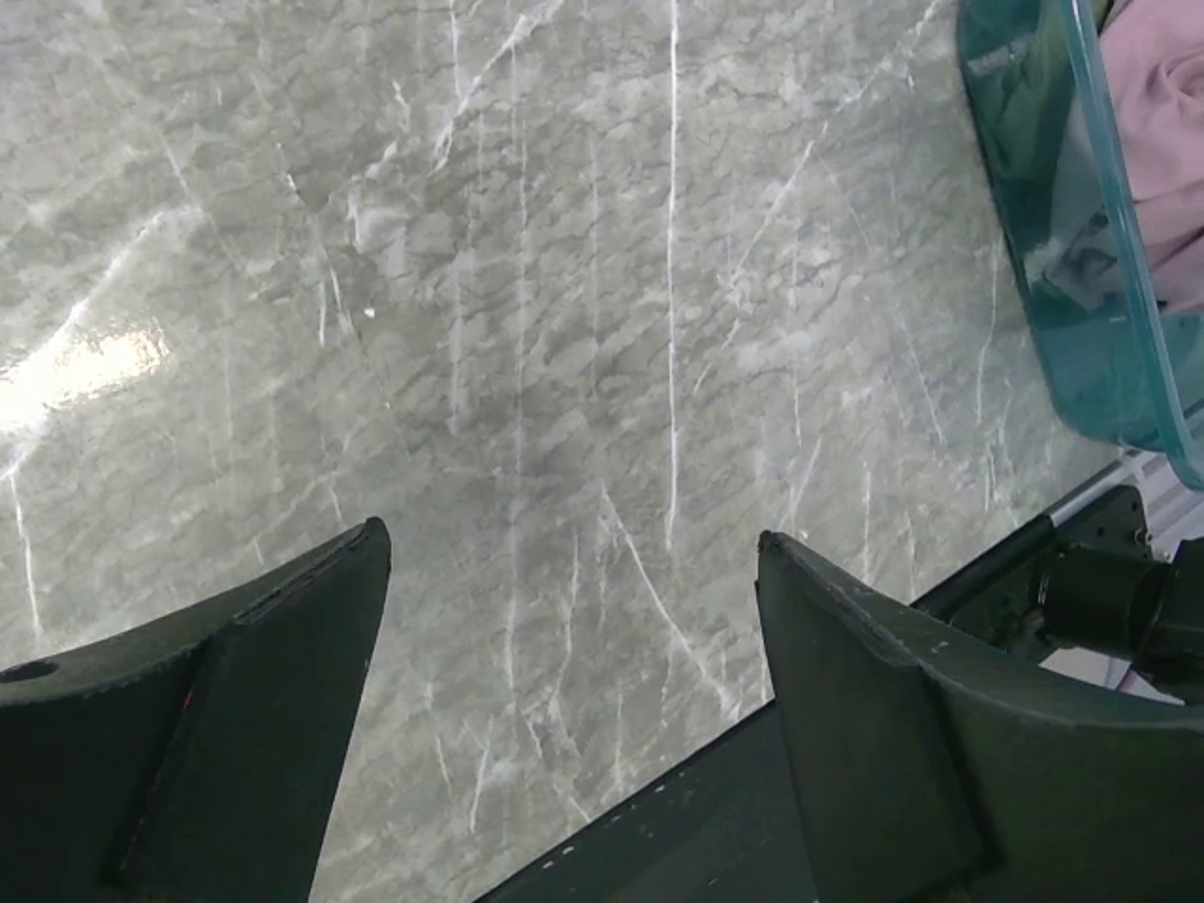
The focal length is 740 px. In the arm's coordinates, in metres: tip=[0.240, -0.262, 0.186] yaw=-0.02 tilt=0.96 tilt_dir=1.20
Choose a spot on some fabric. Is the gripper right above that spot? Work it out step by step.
Fabric: pixel (1152, 46)
Spot straight below the gripper: (401, 496)
Offset right in the image ≈ 0.367 m
Offset up in the image ≈ 0.238 m
Image right, in the arm's axes = (cos(yaw), sin(yaw)) = (cos(-0.02), sin(-0.02)) = (1.000, -0.020)
Image up, in the arm's axes = (-sin(yaw), cos(yaw)) = (0.020, 1.000)
Move = offset right × image right + offset up × image up = 0.367 × (1.000, -0.020) + 0.238 × (0.020, 1.000) = (0.372, 0.231) m
Goal = tip + move = (0.240, -0.262) + (0.372, 0.231) = (0.612, -0.031) m
Length of the move = √(0.372² + 0.231²) = 0.438 m
Lined up (within 0.02 m)? 0.438 ≥ 0.02, so no
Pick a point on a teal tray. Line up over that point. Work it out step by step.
Teal tray: pixel (1122, 362)
Spot straight below the gripper: (401, 496)
Offset right in the image ≈ 0.389 m
Offset up in the image ≈ 0.076 m
Image right, in the arm's axes = (cos(yaw), sin(yaw)) = (cos(-0.02), sin(-0.02)) = (1.000, -0.020)
Image up, in the arm's axes = (-sin(yaw), cos(yaw)) = (0.020, 1.000)
Move = offset right × image right + offset up × image up = 0.389 × (1.000, -0.020) + 0.076 × (0.020, 1.000) = (0.391, 0.068) m
Goal = tip + move = (0.240, -0.262) + (0.391, 0.068) = (0.631, -0.194) m
Length of the move = √(0.391² + 0.068²) = 0.397 m
Lined up before the move (within 0.02 m)? 0.397 ≥ 0.02, so no
